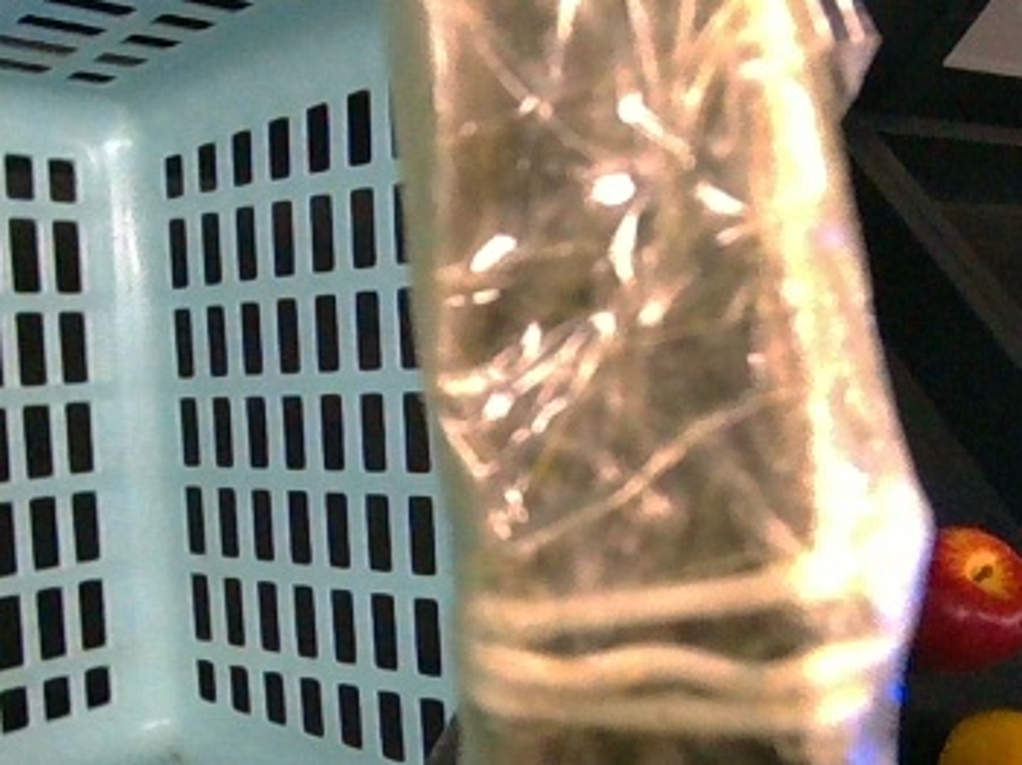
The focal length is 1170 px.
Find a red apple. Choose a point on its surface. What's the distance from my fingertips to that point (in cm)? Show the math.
Where the fingertips would meet: at (581, 653), depth ≈ 10.2 cm
Red apple: at (979, 585), depth ≈ 65.5 cm
Ahead = object depth - fingertip depth = 65.5 - 10.2 = 55.3 cm
Right of the fingertips ≈ 28.1 cm
Down from the fingertips ≈ 6.3 cm
Straight-line distance = √(ahead² + right² + down²) = √(55.3² + 28.1² + 6.3²) = 62.3 cm
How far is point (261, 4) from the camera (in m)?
0.282
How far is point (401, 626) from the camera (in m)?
0.296
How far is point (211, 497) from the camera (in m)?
0.337
